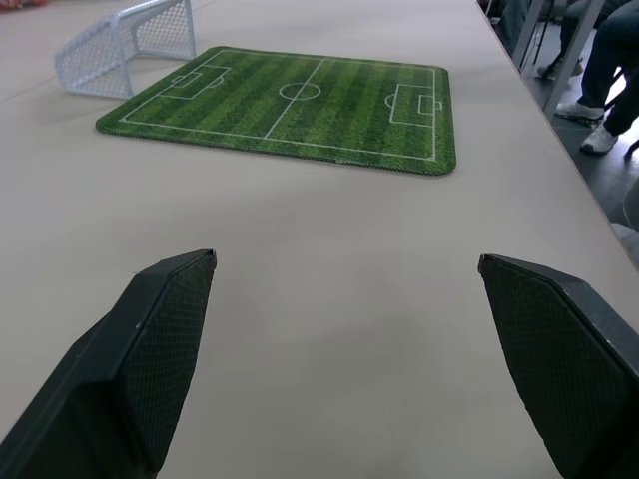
Give me the range from the camera to the spot at (339, 72).
1. 334 millimeters 2. 228 millimeters
1. 334 millimeters
Could you work out the distance between the spot at (341, 75) and the spot at (339, 72)? No need to be exact.
7 millimeters
delta depth the spot at (431, 89) vs the spot at (334, 198)?
1. 112 millimeters 2. 71 millimeters
1. 112 millimeters
If I'm looking through this camera, how far away is the spot at (582, 208)?
1. 332 millimeters 2. 69 millimeters 3. 116 millimeters 4. 197 millimeters
4. 197 millimeters
Which of the spot at (460, 128) or the spot at (574, 325) is the shorter distance from the camera?
1. the spot at (574, 325) 2. the spot at (460, 128)
1. the spot at (574, 325)
What's the distance from my viewpoint to the spot at (341, 75)?
1. 1072 millimeters 2. 594 millimeters 3. 329 millimeters
3. 329 millimeters
